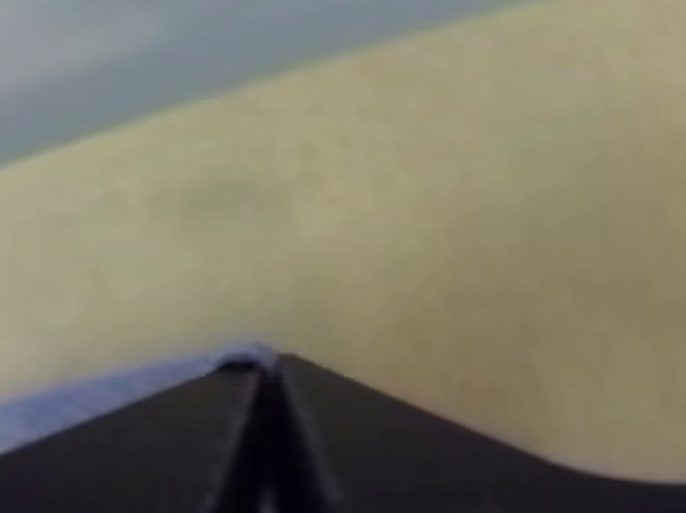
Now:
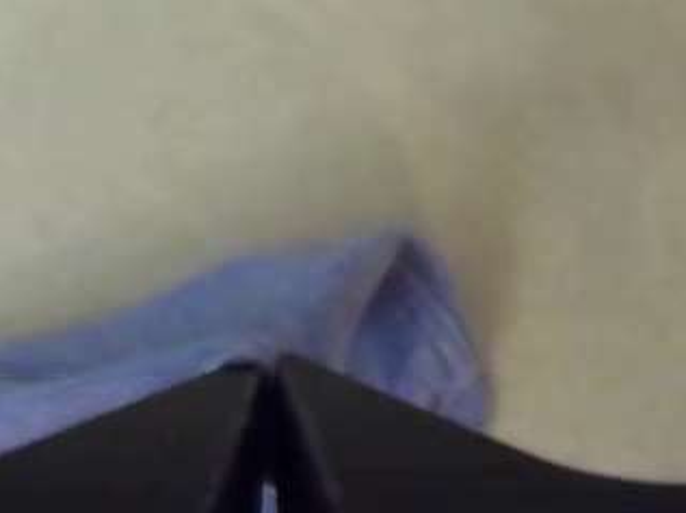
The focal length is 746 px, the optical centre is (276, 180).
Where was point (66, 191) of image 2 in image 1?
out of view
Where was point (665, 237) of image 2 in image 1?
out of view
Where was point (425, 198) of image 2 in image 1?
out of view
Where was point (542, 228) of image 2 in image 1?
out of view
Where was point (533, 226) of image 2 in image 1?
out of view
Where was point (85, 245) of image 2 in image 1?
out of view
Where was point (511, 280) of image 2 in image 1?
out of view
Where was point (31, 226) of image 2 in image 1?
out of view
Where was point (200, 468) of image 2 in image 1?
on the gripper
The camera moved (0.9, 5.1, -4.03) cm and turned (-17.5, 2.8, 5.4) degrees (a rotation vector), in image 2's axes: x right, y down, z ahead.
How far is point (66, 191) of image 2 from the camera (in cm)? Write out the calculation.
Match in image 1: out of view, so can't triangulate
Depth by eye ≈ 22.3 cm
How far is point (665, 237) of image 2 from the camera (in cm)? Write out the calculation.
Match in image 1: out of view, so can't triangulate
Depth by eye ≈ 18.9 cm
